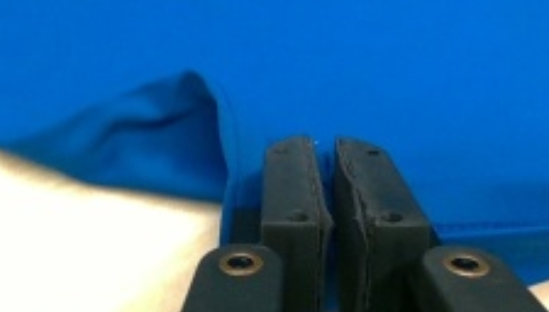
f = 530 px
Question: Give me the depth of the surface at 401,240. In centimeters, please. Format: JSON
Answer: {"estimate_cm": 7.8}

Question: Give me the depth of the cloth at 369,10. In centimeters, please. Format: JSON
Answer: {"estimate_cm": 18.6}

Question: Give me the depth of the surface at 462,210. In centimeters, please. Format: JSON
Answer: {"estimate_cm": 13.5}

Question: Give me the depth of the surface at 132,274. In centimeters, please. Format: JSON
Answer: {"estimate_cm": 12.5}

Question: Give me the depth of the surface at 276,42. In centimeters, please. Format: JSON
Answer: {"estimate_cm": 17.4}

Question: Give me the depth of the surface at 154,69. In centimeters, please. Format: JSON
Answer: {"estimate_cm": 16.2}

